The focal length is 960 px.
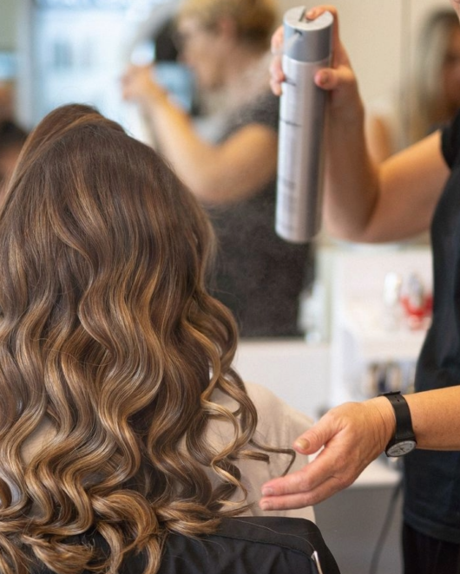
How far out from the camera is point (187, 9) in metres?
1.80

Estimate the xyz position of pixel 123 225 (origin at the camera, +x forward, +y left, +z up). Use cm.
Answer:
(88, 10, 6)

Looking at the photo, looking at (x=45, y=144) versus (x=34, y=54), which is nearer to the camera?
(x=45, y=144)

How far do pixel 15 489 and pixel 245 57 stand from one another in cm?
113

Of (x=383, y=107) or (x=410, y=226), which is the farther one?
(x=383, y=107)

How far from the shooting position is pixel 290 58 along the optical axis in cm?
113

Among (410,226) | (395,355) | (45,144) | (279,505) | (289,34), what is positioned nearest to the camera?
(279,505)

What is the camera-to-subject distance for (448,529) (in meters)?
1.10

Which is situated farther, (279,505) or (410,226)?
(410,226)

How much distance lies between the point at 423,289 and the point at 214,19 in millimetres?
639

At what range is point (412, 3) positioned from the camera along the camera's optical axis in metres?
1.79

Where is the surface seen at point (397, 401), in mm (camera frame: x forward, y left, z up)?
(836, -144, -97)

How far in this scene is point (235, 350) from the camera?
0.95 metres

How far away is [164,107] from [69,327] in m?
1.02

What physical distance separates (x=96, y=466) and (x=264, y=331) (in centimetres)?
103

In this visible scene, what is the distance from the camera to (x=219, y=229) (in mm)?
1793

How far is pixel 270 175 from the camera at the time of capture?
1773 millimetres

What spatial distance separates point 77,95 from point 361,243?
2.41 feet

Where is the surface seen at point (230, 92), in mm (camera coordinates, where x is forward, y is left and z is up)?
(1800, -1, 367)

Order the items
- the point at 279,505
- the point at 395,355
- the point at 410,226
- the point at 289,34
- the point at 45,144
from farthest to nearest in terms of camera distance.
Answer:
the point at 395,355, the point at 410,226, the point at 289,34, the point at 45,144, the point at 279,505

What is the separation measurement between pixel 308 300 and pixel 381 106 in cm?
40

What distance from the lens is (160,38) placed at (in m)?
1.83

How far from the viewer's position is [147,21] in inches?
71.8
